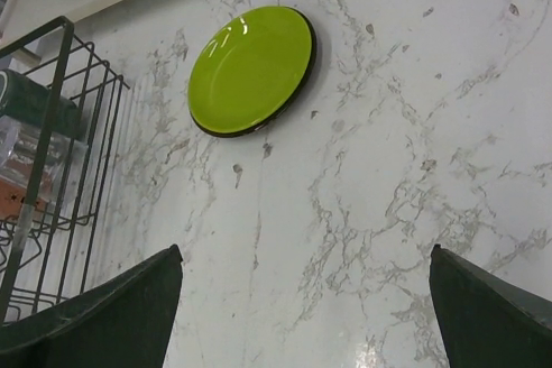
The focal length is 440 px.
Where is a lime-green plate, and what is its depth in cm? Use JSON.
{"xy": [250, 71], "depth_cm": 46.6}
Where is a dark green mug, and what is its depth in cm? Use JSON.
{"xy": [9, 93], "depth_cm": 49.7}
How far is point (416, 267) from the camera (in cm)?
32.4
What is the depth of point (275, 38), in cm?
46.2
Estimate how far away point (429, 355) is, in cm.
29.9
